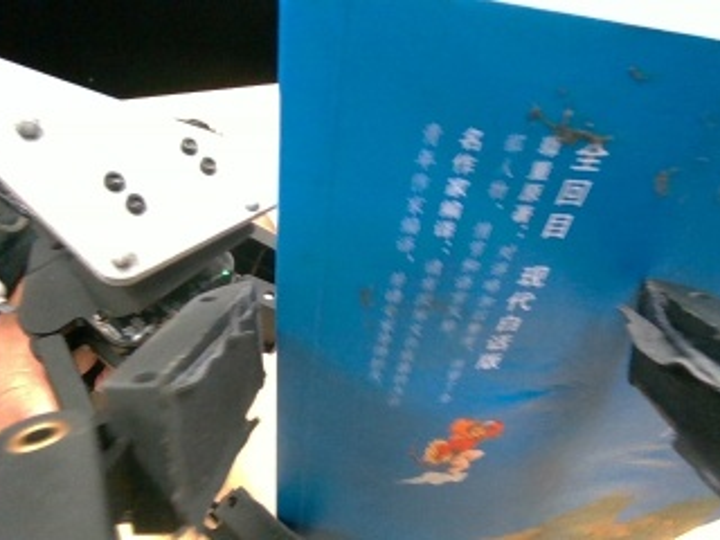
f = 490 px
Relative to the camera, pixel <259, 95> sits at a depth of 593 millimetres.
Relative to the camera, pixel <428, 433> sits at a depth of 131 millimetres.
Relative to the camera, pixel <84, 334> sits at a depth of 164 millimetres.
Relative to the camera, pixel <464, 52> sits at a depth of 73 millimetres.
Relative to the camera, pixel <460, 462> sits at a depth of 140 millimetres.
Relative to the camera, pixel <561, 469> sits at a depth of 142 millimetres.
